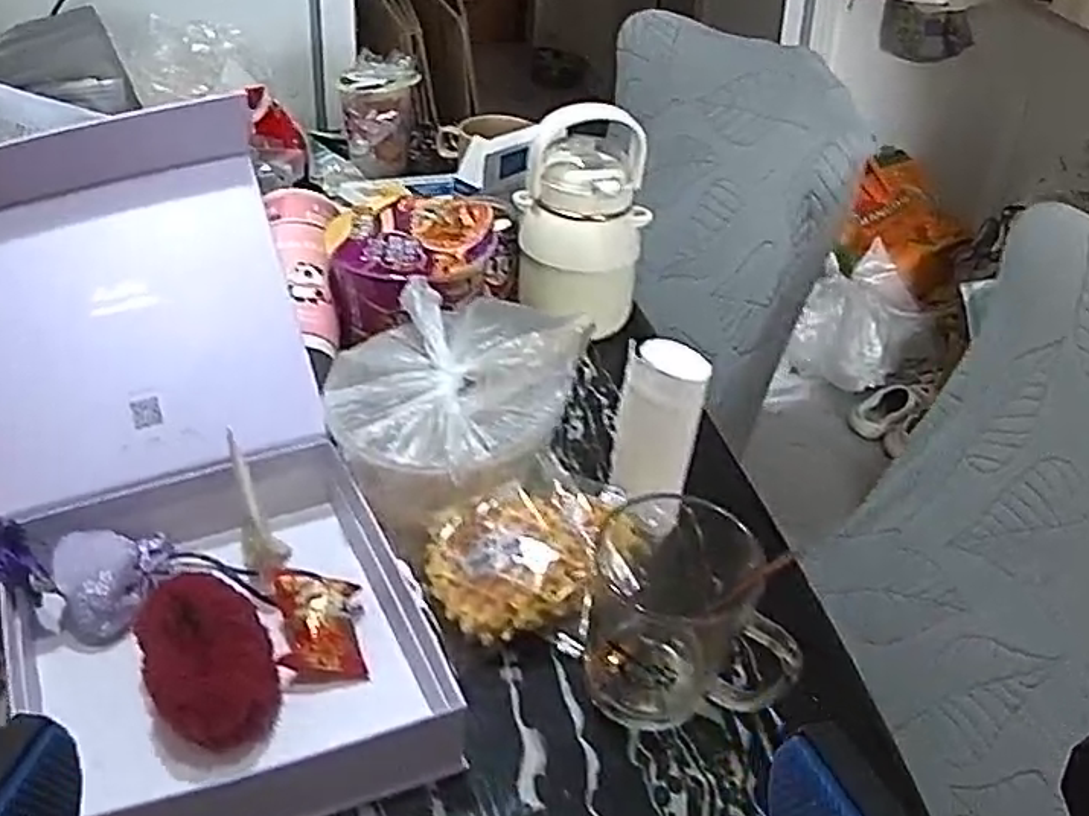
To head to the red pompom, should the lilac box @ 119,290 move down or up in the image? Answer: Down
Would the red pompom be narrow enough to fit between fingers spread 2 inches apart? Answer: Nope
